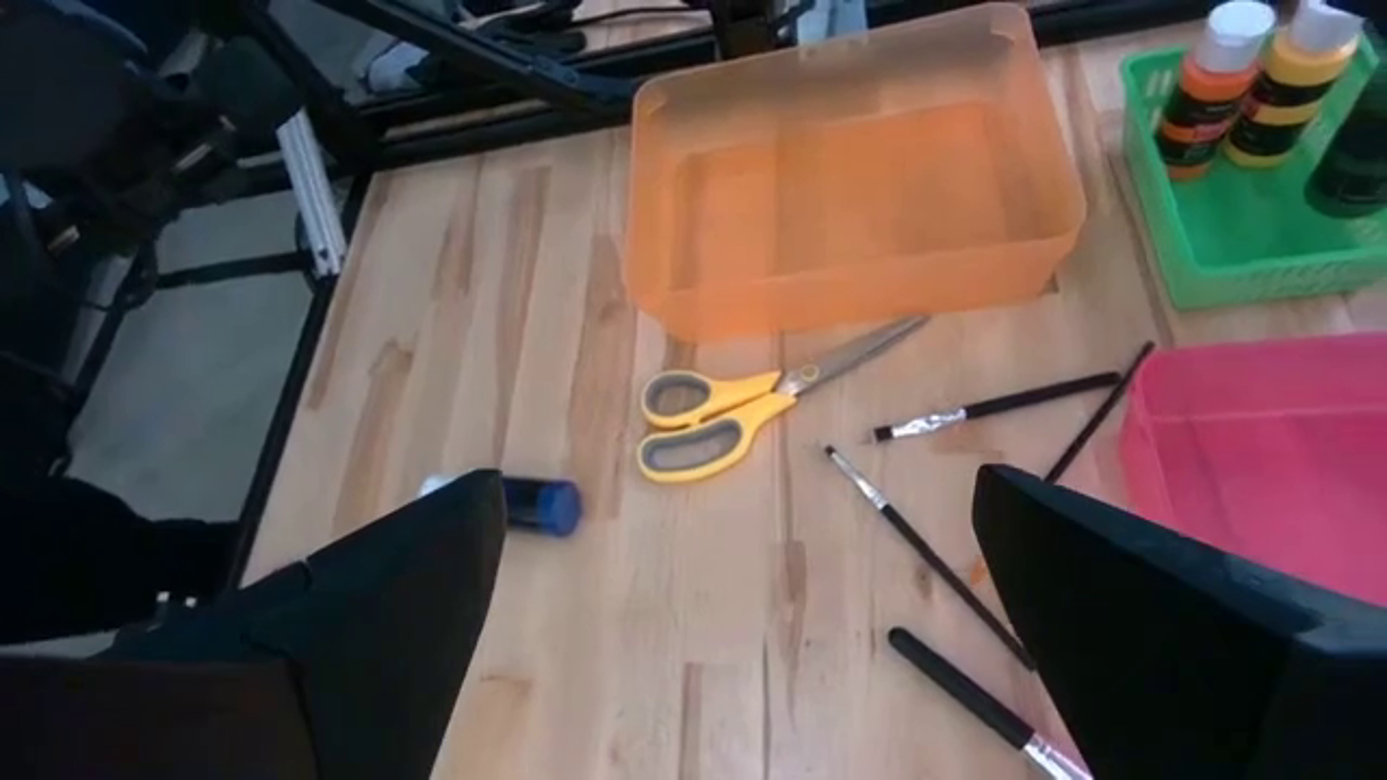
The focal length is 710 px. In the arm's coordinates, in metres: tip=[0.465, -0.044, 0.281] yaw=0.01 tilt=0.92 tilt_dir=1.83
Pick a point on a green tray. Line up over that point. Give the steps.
Green tray: pixel (1229, 209)
Going straight down, the gripper lands at: (892, 699)
Offset right in the image ≈ 0.225 m
Offset up in the image ≈ 0.253 m
Image right, in the arm's axes = (cos(yaw), sin(yaw)) = (cos(0.01), sin(0.01)) = (1.000, 0.010)
Image up, in the arm's axes = (-sin(yaw), cos(yaw)) = (-0.010, 1.000)
Move = offset right × image right + offset up × image up = 0.225 × (1.000, 0.010) + 0.253 × (-0.010, 1.000) = (0.222, 0.255) m
Target = tip + move = (0.465, -0.044) + (0.222, 0.255) = (0.687, 0.211) m
Length of the move = √(0.222² + 0.255²) = 0.338 m
Lined up before moving (within 0.02 m)? 0.338 ≥ 0.02, so no
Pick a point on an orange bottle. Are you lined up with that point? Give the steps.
Orange bottle: pixel (1221, 61)
Going straight down, the gripper lands at: (892, 699)
Offset right in the image ≈ 0.205 m
Offset up in the image ≈ 0.278 m
Image right, in the arm's axes = (cos(yaw), sin(yaw)) = (cos(0.01), sin(0.01)) = (1.000, 0.010)
Image up, in the arm's axes = (-sin(yaw), cos(yaw)) = (-0.010, 1.000)
Move = offset right × image right + offset up × image up = 0.205 × (1.000, 0.010) + 0.278 × (-0.010, 1.000) = (0.202, 0.280) m
Target = tip + move = (0.465, -0.044) + (0.202, 0.280) = (0.667, 0.236) m
Length of the move = √(0.202² + 0.280²) = 0.345 m
Lined up (within 0.02 m)? 0.345 ≥ 0.02, so no
